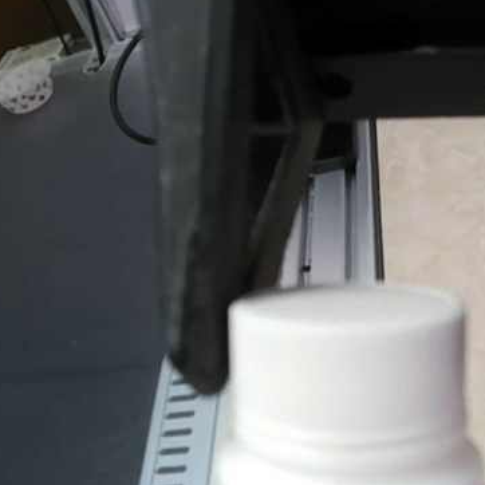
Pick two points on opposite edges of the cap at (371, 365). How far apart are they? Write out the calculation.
Real size ≈ 2.5 cm
Edge pixels: (231, 370), (463, 363)
Apparent size = √((463 − 231)² + (370 − 363)²) = 232 px
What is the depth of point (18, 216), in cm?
54.2
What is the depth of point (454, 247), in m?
0.394
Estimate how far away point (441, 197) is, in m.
0.427
